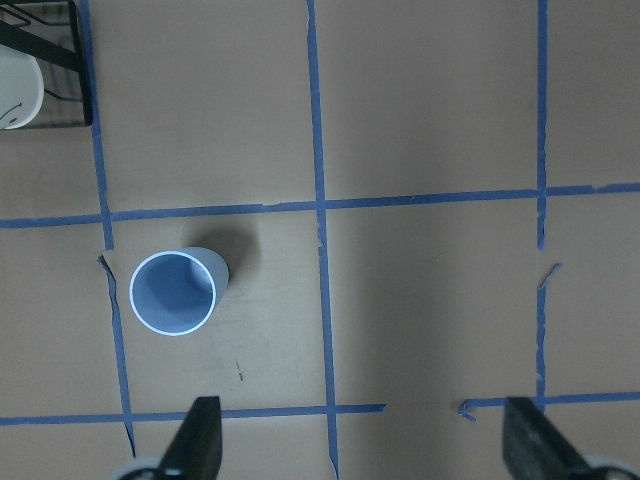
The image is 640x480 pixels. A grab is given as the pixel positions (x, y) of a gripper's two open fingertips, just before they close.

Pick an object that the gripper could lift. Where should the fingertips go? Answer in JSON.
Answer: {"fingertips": [[146, 250], [210, 323]]}

